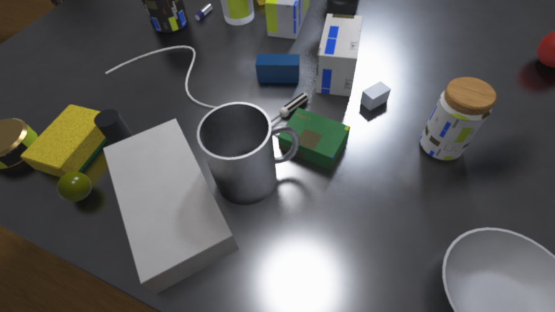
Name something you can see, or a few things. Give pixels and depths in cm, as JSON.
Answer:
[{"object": "box", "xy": [316, 138], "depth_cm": 48.0}, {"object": "block", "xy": [277, 68], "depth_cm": 57.4}]

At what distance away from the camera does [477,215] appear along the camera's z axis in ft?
1.405

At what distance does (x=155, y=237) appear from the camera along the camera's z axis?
38.5 centimetres

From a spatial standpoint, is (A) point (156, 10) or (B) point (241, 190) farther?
(A) point (156, 10)

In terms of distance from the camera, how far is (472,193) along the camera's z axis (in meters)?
0.448

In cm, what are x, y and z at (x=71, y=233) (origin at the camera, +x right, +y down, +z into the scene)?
(-28.7, 10.8, 44.7)

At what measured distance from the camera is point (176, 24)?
2.306 ft

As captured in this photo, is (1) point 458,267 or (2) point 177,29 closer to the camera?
(1) point 458,267

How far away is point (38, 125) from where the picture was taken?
0.573 meters

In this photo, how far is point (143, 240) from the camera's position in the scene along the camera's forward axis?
384 mm

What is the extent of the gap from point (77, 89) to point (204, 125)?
37.8 centimetres

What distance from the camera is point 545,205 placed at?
43.1cm

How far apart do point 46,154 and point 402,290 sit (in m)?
0.529

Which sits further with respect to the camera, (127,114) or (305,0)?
(305,0)

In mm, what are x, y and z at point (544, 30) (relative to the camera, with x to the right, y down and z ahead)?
(538, -254, 646)

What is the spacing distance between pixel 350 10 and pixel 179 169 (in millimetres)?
517

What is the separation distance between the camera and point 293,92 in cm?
58.4

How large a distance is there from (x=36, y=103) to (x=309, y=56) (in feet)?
1.742
